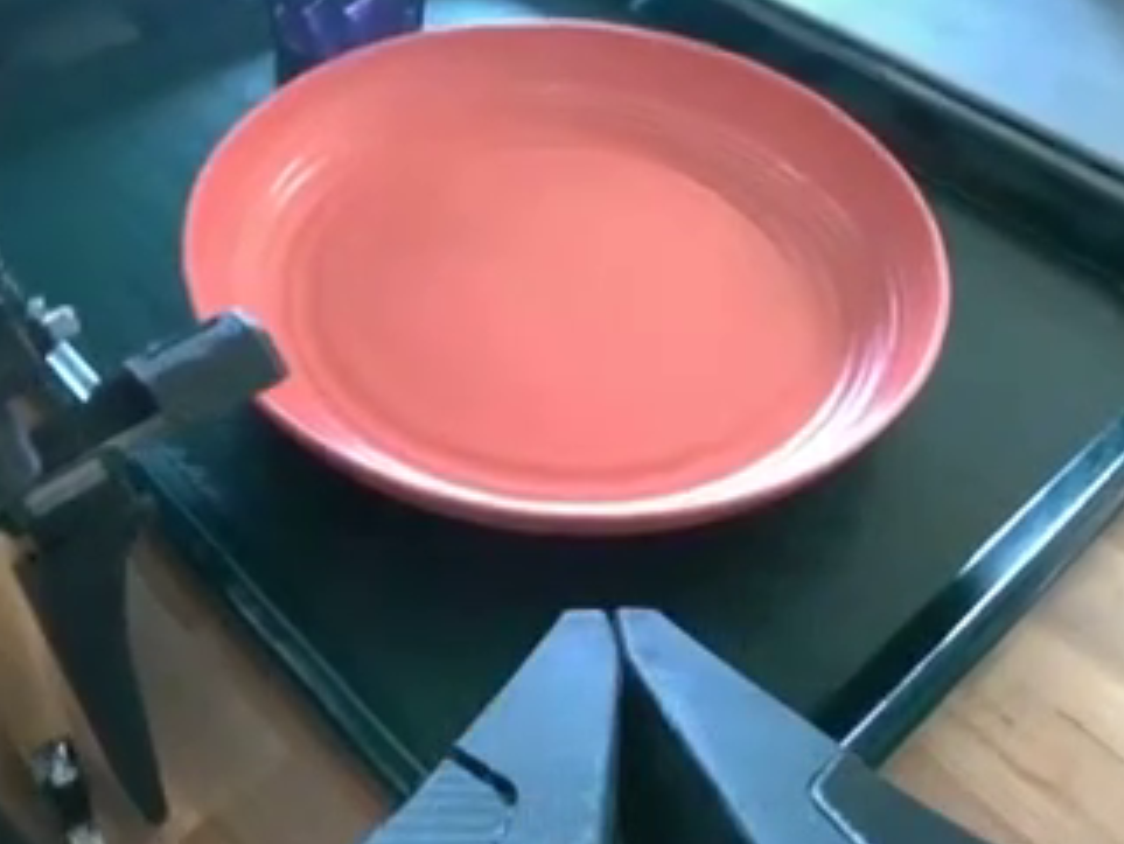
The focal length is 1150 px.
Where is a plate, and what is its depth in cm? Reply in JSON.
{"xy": [576, 250], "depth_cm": 41.6}
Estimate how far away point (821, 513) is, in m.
0.350
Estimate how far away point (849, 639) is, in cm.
32.0
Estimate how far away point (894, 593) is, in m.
0.331
